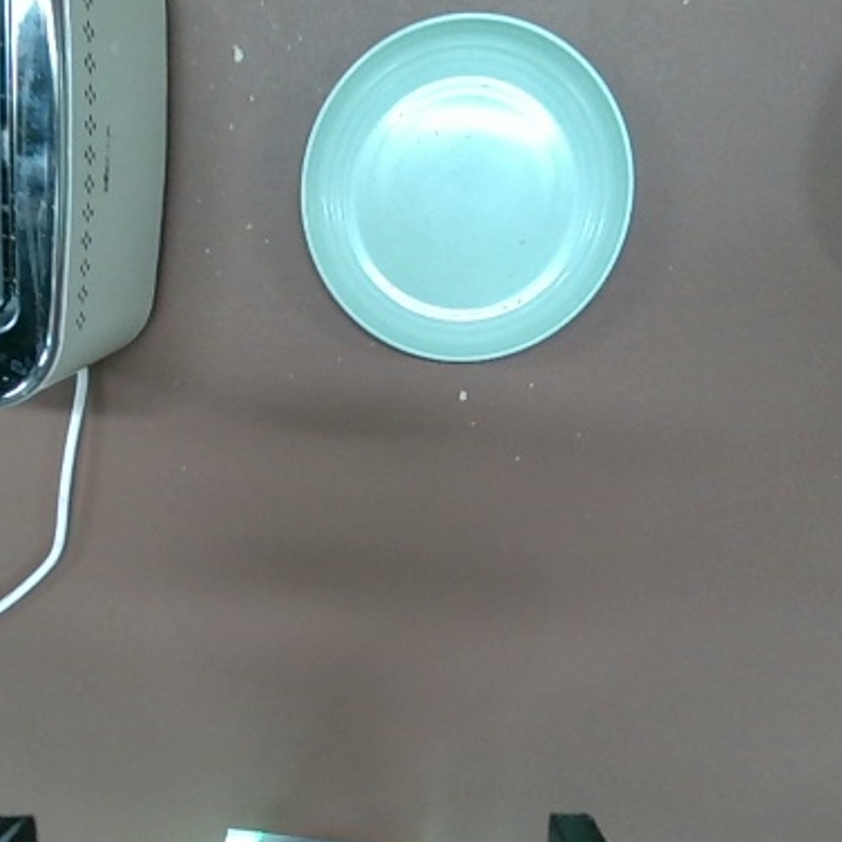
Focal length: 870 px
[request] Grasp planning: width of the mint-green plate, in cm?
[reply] 19.8 cm wide.
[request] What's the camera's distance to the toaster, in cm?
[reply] Somewhere near 39.7 cm.
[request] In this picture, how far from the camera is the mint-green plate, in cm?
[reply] 53.4 cm or so.
